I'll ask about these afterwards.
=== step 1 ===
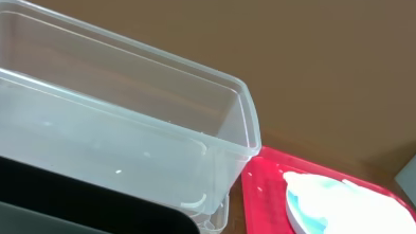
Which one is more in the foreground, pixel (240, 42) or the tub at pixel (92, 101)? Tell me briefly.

The tub at pixel (92, 101) is closer to the camera.

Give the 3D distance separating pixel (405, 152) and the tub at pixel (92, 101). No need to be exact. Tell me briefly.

About 61 centimeters, straight-line.

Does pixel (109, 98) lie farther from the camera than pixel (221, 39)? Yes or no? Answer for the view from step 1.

No.

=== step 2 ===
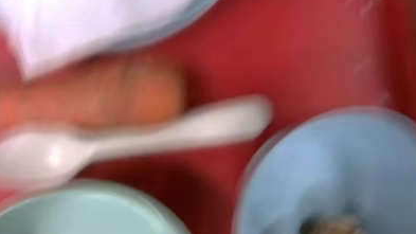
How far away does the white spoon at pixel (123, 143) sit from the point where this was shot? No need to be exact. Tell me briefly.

Depth: 19 centimeters.

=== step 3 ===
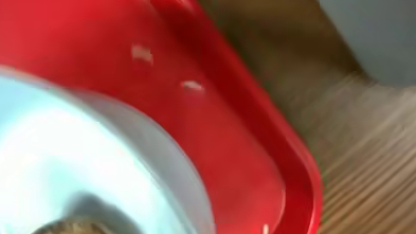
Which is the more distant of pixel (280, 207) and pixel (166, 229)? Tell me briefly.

That's pixel (280, 207).

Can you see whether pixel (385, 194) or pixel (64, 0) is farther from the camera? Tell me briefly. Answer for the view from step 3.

Pixel (385, 194), by depth.

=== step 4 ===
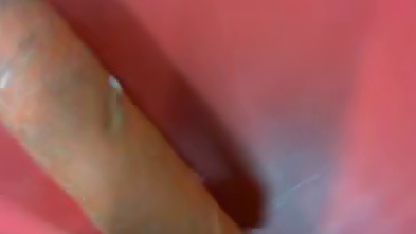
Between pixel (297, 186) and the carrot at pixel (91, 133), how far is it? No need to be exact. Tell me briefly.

That's roughly 6 centimeters.

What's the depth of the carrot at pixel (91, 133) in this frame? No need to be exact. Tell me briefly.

The carrot at pixel (91, 133) sits about 6 centimeters away.

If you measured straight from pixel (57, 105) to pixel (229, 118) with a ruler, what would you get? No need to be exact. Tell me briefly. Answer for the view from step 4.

~4 centimeters

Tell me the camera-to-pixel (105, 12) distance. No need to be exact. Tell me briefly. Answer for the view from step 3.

Somewhere near 15 centimeters.

